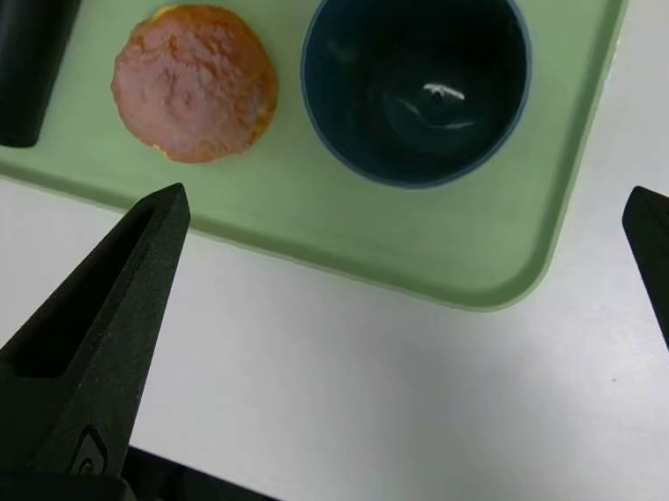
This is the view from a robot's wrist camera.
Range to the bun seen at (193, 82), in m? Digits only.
0.238
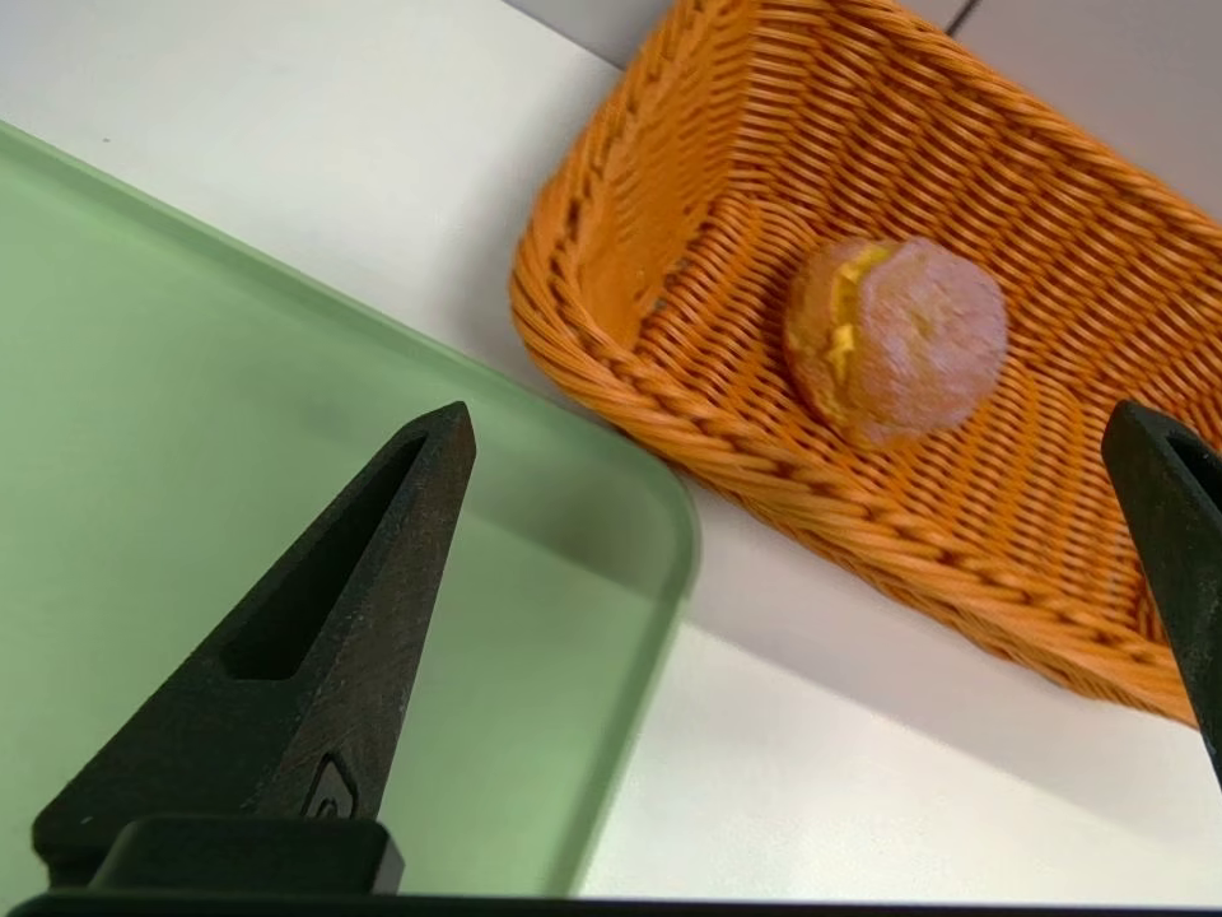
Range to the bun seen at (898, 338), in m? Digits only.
0.261
